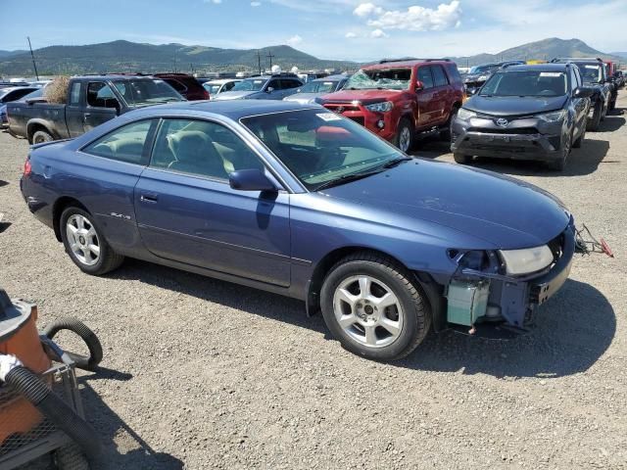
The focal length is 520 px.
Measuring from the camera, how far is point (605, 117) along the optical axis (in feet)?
55.6

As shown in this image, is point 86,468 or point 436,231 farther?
point 436,231

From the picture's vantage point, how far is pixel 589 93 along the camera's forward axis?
9.12 m

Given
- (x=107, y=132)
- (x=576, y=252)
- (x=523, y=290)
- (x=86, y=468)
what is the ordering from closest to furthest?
(x=86, y=468)
(x=523, y=290)
(x=576, y=252)
(x=107, y=132)

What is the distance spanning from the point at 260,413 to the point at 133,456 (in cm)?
68

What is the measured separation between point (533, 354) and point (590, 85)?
40.1 feet

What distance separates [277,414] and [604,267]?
3.30 m

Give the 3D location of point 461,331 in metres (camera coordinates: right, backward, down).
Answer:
(0.88, -3.06, 0.57)

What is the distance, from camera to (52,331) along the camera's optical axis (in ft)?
9.92

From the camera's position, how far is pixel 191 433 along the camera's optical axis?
2764mm

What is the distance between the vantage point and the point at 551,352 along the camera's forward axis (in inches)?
131

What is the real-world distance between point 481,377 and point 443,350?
345mm

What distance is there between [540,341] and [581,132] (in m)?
8.21

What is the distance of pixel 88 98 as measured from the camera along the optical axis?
1025cm

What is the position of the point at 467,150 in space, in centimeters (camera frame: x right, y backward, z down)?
(263, -884, -145)

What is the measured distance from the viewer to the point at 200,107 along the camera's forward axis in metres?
4.16

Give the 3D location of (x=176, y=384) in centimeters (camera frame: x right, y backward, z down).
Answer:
(-84, -319, 92)

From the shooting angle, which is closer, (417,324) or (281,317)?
(417,324)

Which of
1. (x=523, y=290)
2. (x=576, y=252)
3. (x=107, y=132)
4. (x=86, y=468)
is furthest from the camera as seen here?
(x=107, y=132)

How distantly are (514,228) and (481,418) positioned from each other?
1114 millimetres

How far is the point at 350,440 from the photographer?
2.67m

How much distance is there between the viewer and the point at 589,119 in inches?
527

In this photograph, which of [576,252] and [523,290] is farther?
[576,252]
